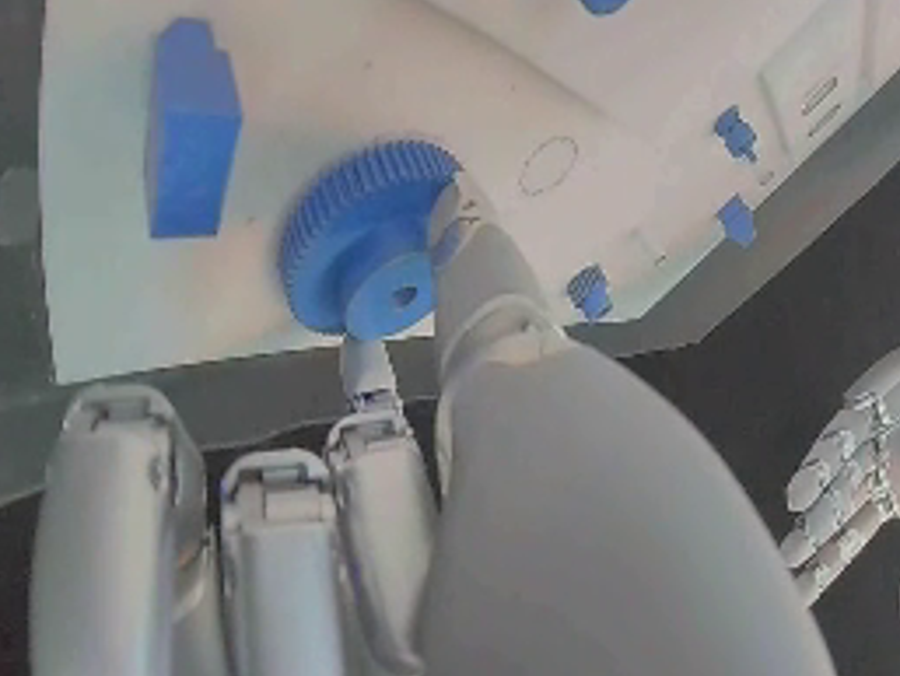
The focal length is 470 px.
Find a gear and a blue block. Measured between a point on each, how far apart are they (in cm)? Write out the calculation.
Gear: at (372, 232), depth ≈ 11.9 cm
Blue block: at (190, 120), depth ≈ 5.6 cm
Difference in the image plane ≈ 1.2 cm
Depth difference = 11.9 − 5.6 = 6.3 cm
Distance = √(difference in the image plane² + depth difference²) = √(1.2² + 6.3²) = 6.4 cm
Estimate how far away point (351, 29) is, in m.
0.084
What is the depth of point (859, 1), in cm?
15.1
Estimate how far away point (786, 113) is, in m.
0.199
